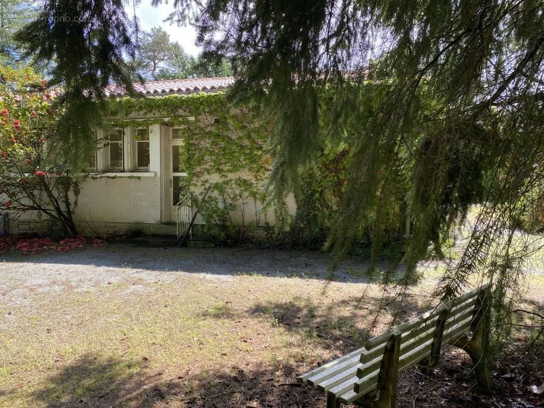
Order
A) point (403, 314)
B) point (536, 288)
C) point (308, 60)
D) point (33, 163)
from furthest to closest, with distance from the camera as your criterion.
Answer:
point (33, 163) > point (536, 288) > point (403, 314) > point (308, 60)

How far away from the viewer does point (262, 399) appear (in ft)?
10.4

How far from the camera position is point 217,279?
644cm

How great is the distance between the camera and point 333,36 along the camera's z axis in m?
3.46

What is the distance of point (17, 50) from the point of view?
10.1ft

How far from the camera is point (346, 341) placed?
13.6 feet

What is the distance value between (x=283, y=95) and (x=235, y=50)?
61 cm

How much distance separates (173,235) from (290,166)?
7.33m

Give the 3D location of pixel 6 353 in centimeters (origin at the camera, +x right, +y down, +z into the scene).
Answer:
(-257, 144, 385)

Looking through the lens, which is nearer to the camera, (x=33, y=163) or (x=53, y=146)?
(x=53, y=146)

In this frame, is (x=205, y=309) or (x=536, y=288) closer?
(x=205, y=309)

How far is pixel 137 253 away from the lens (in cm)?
881

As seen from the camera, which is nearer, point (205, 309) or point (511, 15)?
point (511, 15)

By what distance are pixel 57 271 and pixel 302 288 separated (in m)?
4.41

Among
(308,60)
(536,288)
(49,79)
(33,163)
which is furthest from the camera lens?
(33,163)

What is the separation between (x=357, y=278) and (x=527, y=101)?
488 cm

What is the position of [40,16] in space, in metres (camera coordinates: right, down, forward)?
(-1.61, -1.31, 2.77)

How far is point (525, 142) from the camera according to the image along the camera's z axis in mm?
2117

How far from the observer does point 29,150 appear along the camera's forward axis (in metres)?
9.33

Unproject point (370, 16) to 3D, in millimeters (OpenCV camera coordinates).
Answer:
(848, -1615, 3418)

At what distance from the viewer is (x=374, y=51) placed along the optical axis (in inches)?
141

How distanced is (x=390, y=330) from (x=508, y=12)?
6.82 feet

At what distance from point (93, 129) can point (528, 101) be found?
286cm
